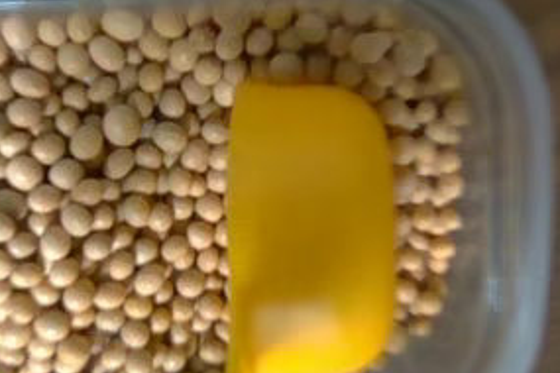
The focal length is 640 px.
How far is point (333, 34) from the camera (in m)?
0.131
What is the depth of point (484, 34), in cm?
12.4
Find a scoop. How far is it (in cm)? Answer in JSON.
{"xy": [309, 195], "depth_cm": 12.3}
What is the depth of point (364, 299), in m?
0.126
